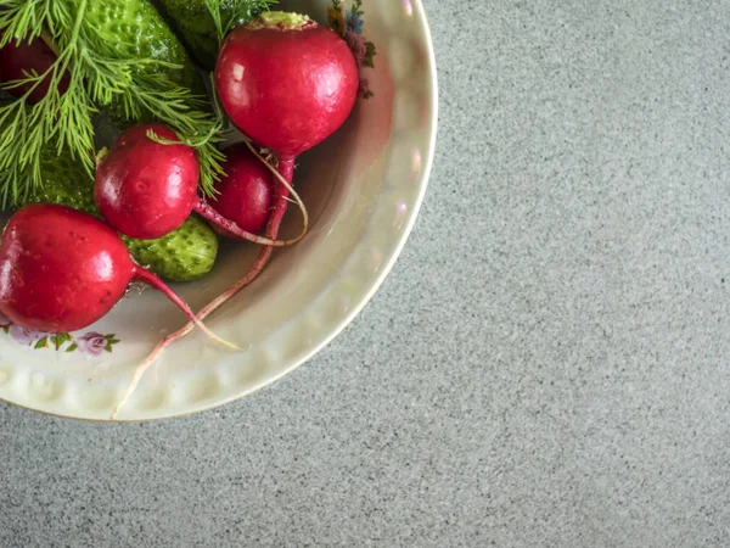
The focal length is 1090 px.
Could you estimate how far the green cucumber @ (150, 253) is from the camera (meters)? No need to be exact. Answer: ~0.30 meters
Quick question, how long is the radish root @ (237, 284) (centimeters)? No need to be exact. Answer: ~9 centimeters
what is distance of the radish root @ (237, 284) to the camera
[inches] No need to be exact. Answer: ~12 inches
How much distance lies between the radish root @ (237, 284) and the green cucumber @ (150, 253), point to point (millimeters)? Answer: ~26 millimeters
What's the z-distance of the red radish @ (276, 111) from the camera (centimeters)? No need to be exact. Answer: ~28 centimeters
